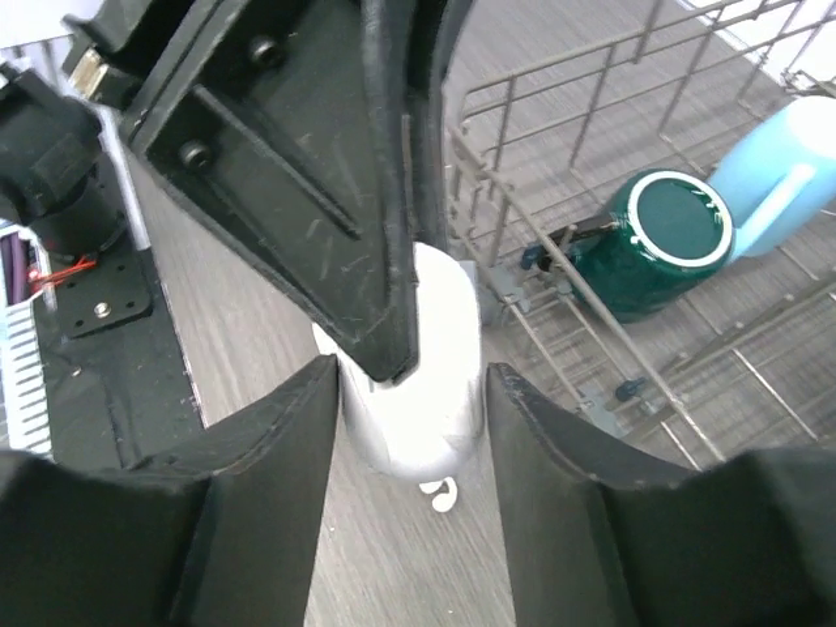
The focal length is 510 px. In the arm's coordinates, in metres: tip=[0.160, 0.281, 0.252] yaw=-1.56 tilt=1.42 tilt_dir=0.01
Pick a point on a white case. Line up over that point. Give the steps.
White case: pixel (443, 325)
Spot straight below the gripper: (410, 374)
Error right in the picture ≈ 0.008 m
Error up in the picture ≈ 0.003 m
Picture right, in the arm's axes = (cos(yaw), sin(yaw)) = (cos(-1.56), sin(-1.56)) = (0.011, -1.000)
Picture up, in the arm's axes = (-sin(yaw), cos(yaw)) = (1.000, 0.011)
Move = error right × picture right + error up × picture up = 0.008 × (0.011, -1.000) + 0.003 × (1.000, 0.011) = (0.003, -0.008) m
New position = tip + move = (0.160, 0.281) + (0.003, -0.008) = (0.163, 0.273) m
Length of the move = √(0.003² + (-0.008)²) = 0.009 m
Lined up before moving (within 0.02 m)? 0.009 < 0.02, so yes
